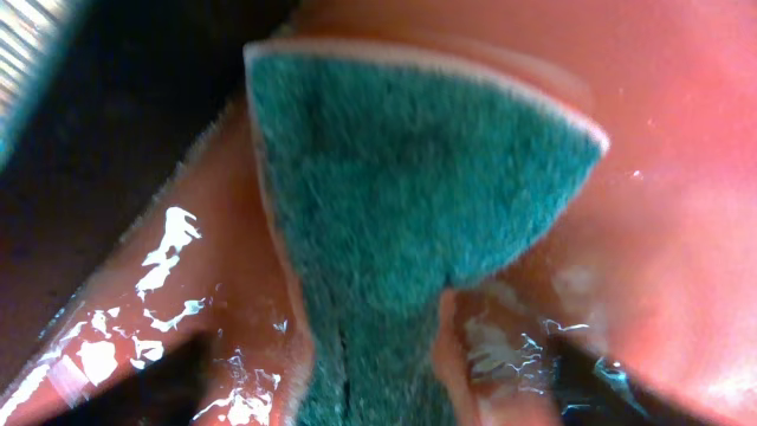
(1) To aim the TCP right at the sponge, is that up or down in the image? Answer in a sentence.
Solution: Go up to aim at the sponge.
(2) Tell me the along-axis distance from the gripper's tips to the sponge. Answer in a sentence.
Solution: The sponge is 12 millimeters ahead.
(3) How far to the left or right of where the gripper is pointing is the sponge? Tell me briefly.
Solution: Probably 12 millimeters right.
